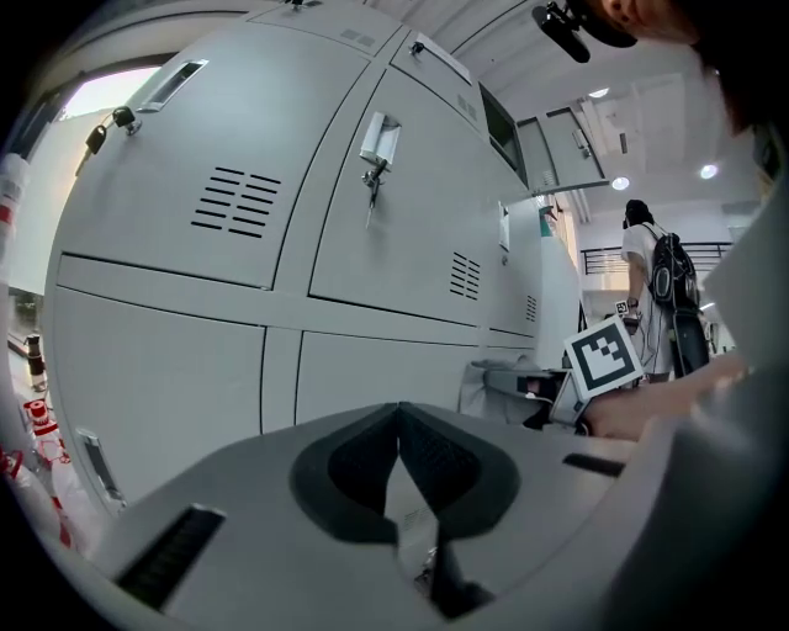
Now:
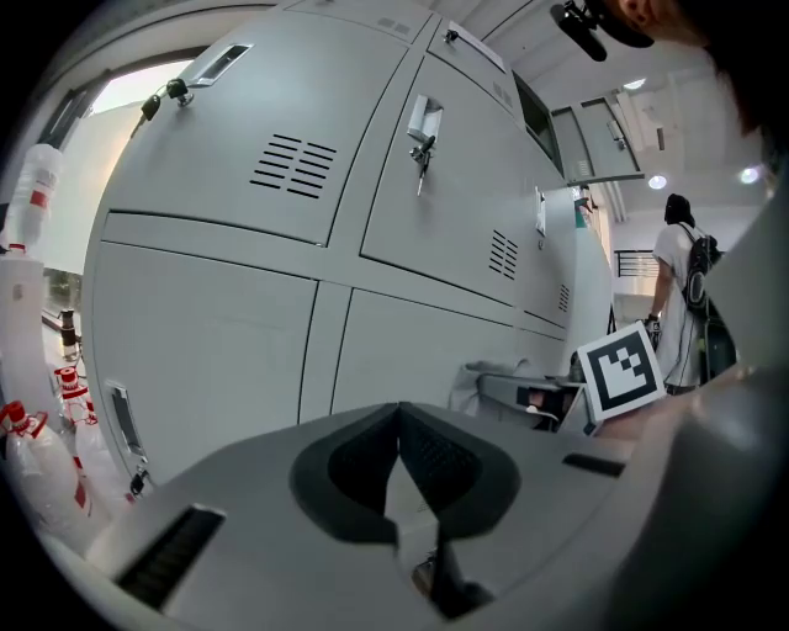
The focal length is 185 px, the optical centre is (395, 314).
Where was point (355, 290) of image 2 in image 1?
[305, 332]
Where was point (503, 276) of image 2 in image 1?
[465, 298]
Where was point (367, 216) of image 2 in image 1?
[315, 252]
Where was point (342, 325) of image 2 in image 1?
[295, 370]
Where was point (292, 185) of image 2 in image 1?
[234, 224]
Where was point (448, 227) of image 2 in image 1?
[403, 255]
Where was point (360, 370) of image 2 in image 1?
[319, 411]
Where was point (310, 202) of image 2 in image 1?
[252, 242]
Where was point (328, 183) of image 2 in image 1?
[271, 219]
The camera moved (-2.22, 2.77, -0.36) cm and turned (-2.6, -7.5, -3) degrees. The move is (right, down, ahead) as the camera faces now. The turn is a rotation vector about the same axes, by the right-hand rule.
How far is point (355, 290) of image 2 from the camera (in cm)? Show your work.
Same point in image 1: (305, 332)
Lens distortion: small
Corrected for the turn = (305, 332) rotated by (2.6, 7.5, 3) degrees = (333, 319)
Disparity in y = 319 - 290 = 29 px
Pixels from centre = 319 - 314 = 5 px
Depth = (focal length × move down - pixels from centre × move ahead) / disparity = (185 × 2.77 - 5 × (-0.36)) / 29 = (512.45 - (-1.8)) / 29 = 514.25 / 29 = 17.7 cm
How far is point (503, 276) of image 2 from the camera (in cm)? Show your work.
Same point in image 1: (465, 298)
Lens distortion: too large to triangulate
Depth by eye ≈ 25.5 cm
